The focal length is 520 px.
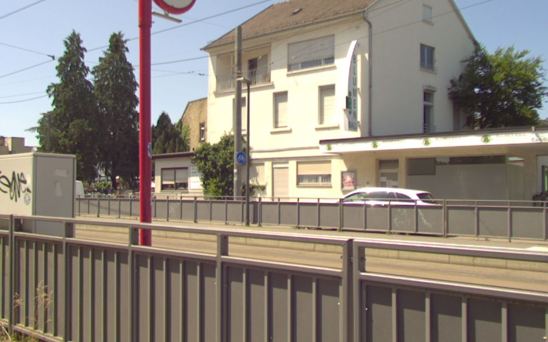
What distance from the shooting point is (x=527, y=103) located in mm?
31180

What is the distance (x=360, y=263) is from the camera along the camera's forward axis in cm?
1043

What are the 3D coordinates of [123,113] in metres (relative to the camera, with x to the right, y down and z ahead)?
(-14.76, -5.51, 49.32)

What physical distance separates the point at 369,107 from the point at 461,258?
1695 cm

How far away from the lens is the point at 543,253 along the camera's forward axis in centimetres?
964

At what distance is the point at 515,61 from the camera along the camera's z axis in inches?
1268

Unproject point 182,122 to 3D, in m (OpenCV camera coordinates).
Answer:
(-11.86, -6.03, 65.30)

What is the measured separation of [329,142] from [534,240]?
13.5 metres

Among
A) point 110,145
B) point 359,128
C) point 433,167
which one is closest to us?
point 433,167

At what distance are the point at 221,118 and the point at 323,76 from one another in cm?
741

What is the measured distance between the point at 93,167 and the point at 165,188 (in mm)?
18118

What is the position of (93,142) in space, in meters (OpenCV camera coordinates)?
(-16.91, -2.62, 46.87)

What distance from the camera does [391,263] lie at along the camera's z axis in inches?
413

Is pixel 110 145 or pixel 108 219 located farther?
pixel 110 145

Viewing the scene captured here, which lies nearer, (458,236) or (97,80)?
(458,236)

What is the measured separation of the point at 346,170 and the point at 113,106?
97.2 ft

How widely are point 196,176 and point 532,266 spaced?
83.2 ft

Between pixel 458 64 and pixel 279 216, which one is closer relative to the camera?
pixel 279 216

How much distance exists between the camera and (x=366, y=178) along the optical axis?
26303 millimetres

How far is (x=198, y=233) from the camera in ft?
46.2

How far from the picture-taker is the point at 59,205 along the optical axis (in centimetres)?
386

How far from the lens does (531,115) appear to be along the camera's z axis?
96.4 feet

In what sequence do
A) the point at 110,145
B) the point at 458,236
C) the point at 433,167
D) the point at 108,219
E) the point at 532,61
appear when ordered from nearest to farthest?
the point at 108,219, the point at 458,236, the point at 433,167, the point at 532,61, the point at 110,145
